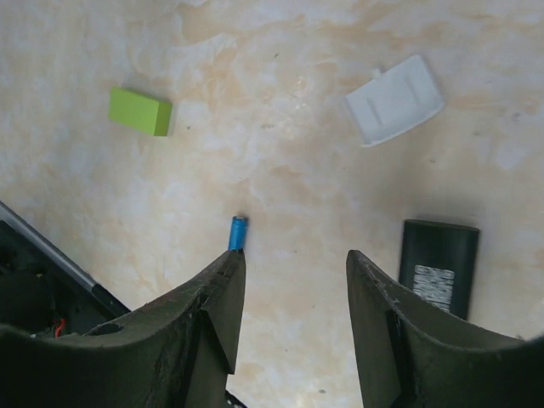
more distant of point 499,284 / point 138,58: Point 138,58.
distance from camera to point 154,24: 27.9 cm.
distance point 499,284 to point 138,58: 29.2 cm.
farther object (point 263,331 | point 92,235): Point 92,235.
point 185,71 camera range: 27.1 cm.
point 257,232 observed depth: 25.8 cm.
